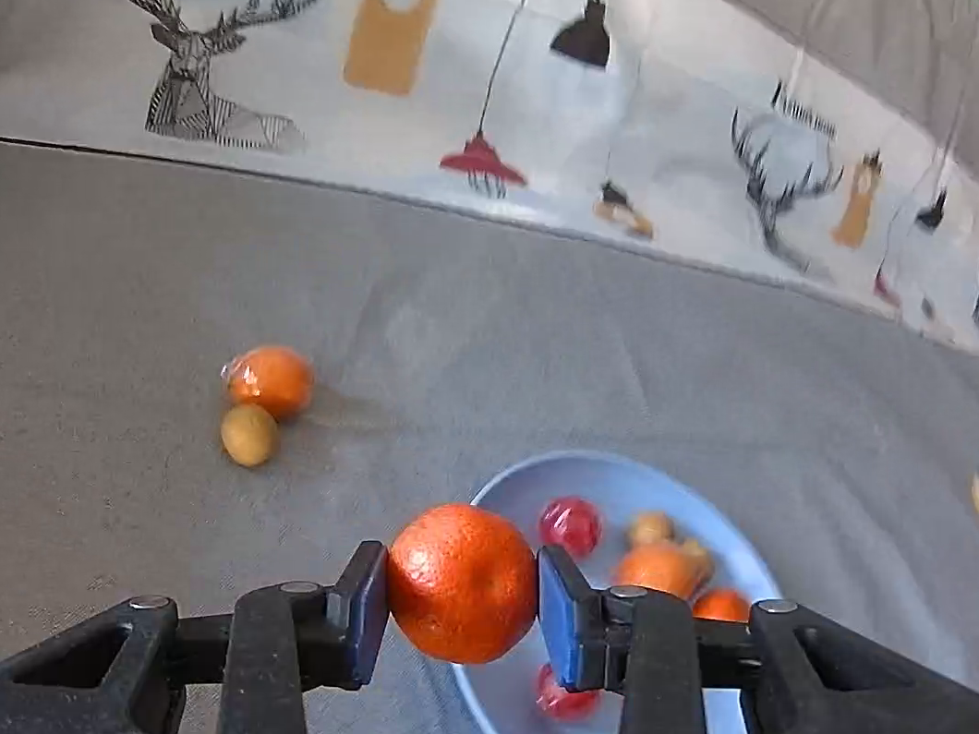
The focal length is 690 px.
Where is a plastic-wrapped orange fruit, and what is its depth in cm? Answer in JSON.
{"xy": [272, 375], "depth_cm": 31.4}
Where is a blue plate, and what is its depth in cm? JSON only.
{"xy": [498, 691], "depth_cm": 27.3}
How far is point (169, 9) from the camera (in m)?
0.446
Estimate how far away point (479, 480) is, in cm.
35.7
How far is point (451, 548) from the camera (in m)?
0.135
